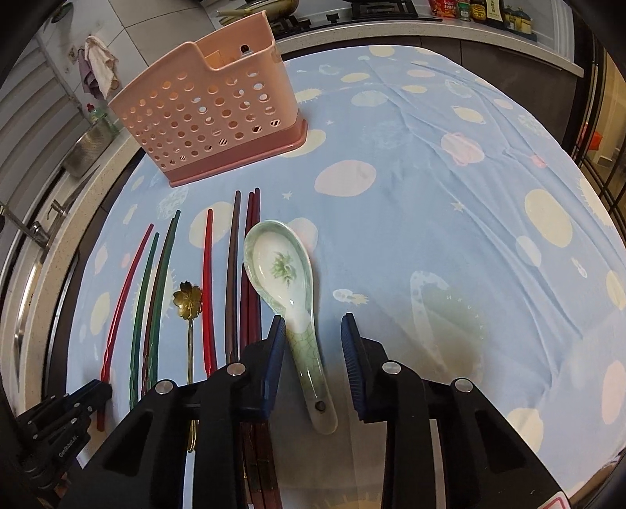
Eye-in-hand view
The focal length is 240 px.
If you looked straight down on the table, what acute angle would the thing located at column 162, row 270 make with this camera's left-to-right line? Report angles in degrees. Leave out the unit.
89
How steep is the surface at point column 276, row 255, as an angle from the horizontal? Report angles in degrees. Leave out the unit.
22
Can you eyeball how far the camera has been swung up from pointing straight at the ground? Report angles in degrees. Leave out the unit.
35
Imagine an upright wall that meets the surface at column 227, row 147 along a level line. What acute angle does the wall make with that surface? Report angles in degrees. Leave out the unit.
6
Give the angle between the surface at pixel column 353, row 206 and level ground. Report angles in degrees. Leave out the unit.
0
